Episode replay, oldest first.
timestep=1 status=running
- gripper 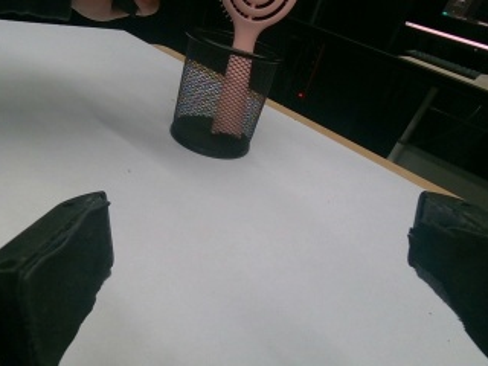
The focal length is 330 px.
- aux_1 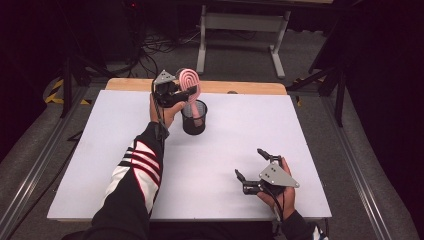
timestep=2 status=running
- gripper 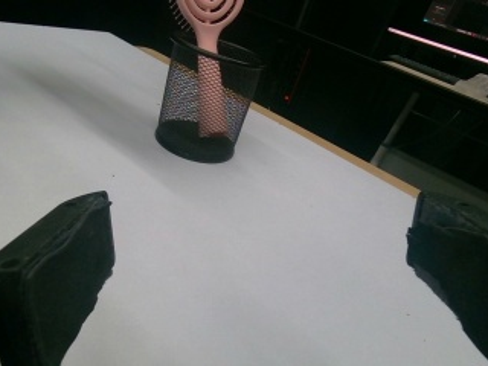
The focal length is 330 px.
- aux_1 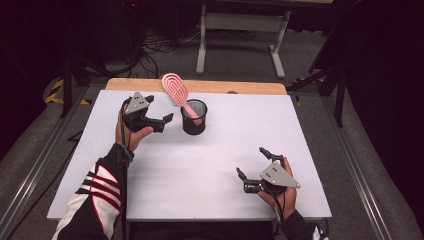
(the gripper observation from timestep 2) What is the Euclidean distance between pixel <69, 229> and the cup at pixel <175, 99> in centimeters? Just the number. 24.0
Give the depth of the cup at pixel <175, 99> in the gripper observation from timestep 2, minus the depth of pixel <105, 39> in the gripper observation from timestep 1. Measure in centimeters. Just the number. -25.2
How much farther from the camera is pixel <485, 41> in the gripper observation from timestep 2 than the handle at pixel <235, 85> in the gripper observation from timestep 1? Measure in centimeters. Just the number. 107.2
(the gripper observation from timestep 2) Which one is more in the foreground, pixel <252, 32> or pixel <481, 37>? pixel <481, 37>
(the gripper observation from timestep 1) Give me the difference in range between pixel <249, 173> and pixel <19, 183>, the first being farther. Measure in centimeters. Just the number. 10.4
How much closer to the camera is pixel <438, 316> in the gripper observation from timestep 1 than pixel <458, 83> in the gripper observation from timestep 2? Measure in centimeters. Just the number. 92.8
